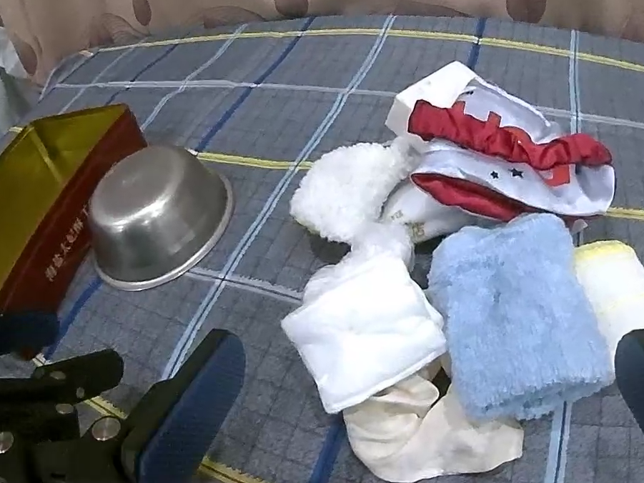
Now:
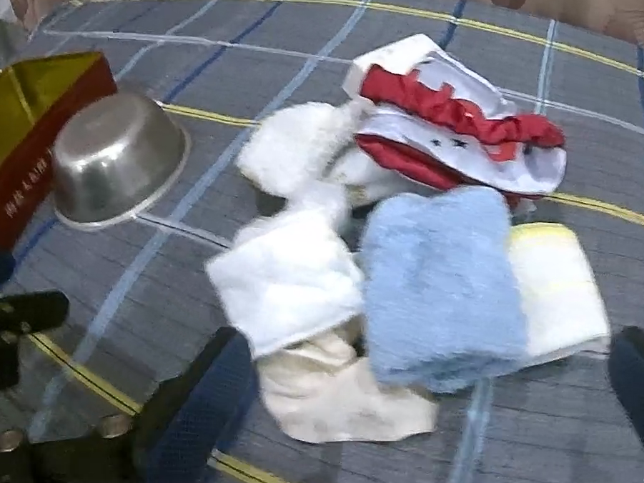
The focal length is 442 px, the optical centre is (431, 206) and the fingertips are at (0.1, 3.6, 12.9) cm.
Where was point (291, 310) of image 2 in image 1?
[376, 359]
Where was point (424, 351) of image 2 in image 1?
[516, 385]
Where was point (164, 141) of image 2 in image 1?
[204, 191]
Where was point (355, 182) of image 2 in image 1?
[414, 220]
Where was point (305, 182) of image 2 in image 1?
[364, 225]
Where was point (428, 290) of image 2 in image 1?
[510, 323]
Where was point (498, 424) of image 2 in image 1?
[580, 441]
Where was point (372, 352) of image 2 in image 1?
[460, 390]
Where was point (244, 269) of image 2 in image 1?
[322, 322]
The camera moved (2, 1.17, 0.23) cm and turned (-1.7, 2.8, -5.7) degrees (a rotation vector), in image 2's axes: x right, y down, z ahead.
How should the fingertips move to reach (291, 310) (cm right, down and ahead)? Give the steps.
Match in image 1: (376, 359)
Lens distortion: too large to triangulate
Depth by eye ≈ 17.0 cm
Right of the camera ≈ -5.7 cm
Down from the camera ≈ 4.2 cm
From the fingertips = (right, down, depth) − fingertips = (-5.7, 4.2, 17.0) − (0.1, 3.6, 12.9) = (-5.8, 0.6, 4.1) cm
Would closing now pinch that exact spot? no
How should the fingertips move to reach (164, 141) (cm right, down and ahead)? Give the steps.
Match in image 1: (204, 191)
Lens distortion: too large to triangulate
Depth by eye ≈ 27.2 cm
Right of the camera ≈ -19.2 cm
Down from the camera ≈ -4.7 cm
From the fingertips = (right, down, depth) − fingertips = (-19.2, -4.7, 27.2) − (0.1, 3.6, 12.9) = (-19.3, -8.3, 14.3) cm
Would closing now pinch that exact spot? no
